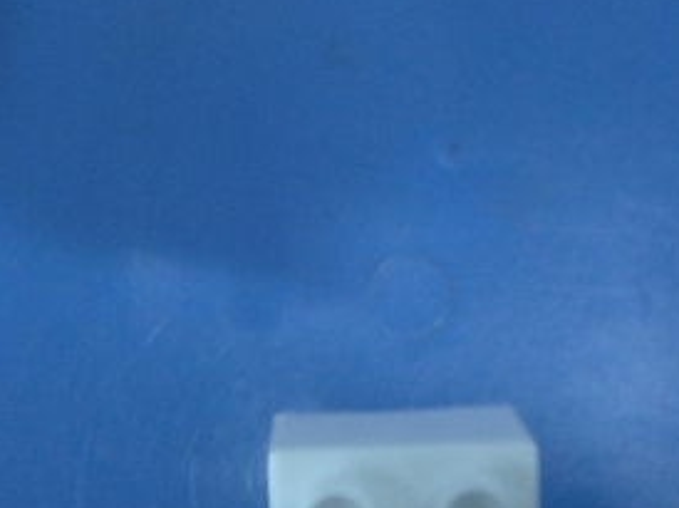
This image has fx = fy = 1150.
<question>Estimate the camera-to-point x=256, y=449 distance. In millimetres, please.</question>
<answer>224 millimetres</answer>
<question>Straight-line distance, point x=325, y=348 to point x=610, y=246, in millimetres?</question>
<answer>57 millimetres</answer>
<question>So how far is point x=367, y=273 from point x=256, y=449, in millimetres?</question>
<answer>41 millimetres</answer>
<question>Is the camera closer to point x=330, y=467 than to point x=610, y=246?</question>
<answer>Yes</answer>
